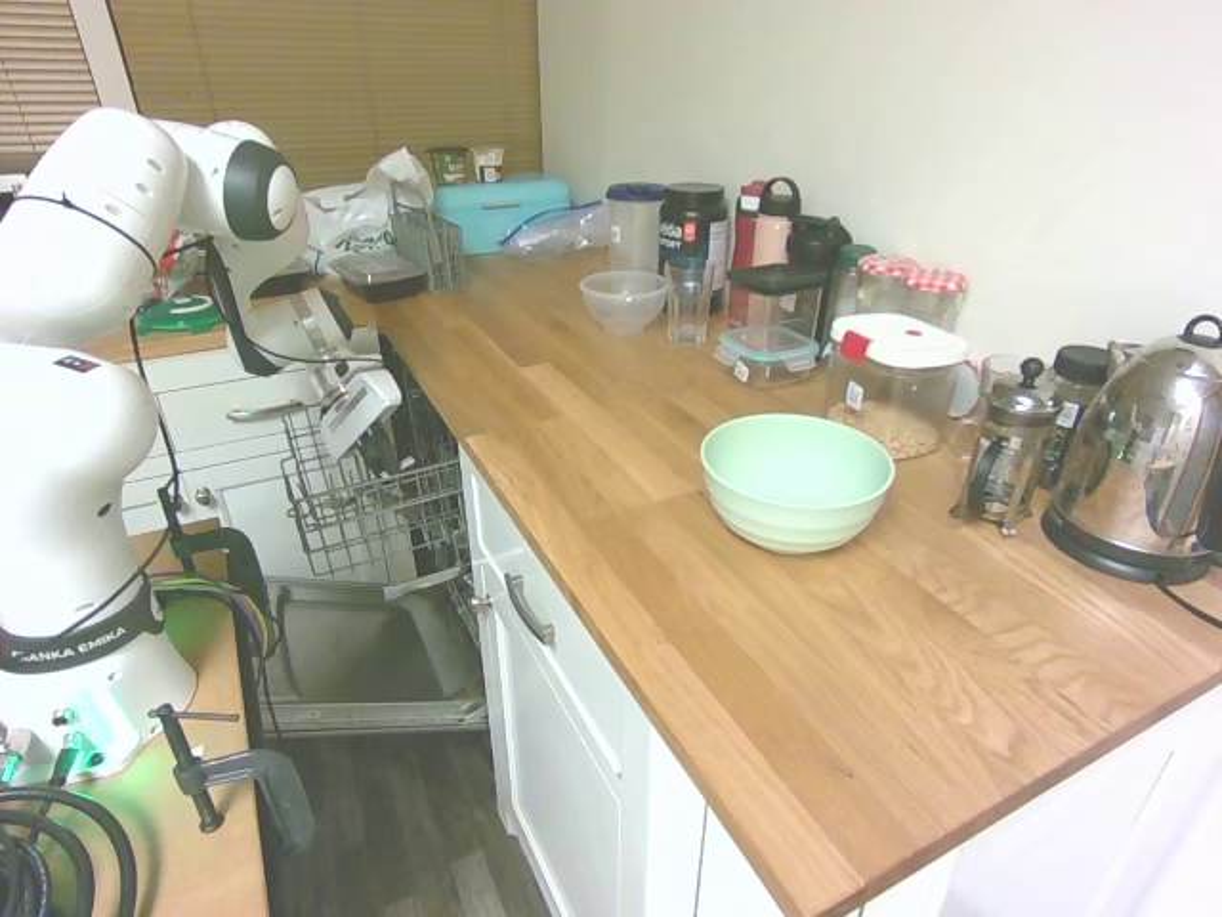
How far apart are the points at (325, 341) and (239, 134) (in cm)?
42.5
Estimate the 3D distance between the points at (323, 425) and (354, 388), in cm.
12.1
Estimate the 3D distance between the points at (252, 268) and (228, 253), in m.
0.033
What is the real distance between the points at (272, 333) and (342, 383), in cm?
13.2
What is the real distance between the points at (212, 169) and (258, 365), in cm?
42.8
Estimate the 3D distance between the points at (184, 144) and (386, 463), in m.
0.576
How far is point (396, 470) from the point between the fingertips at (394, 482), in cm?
1.9
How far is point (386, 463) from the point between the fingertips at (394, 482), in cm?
3.5
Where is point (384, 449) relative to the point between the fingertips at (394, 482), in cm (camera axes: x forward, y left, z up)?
-0.6, 1.4, 5.4
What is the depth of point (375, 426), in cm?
122.1
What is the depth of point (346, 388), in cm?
120.3
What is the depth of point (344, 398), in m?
1.221
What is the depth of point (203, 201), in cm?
75.8
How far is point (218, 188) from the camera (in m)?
0.750
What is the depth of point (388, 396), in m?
1.175
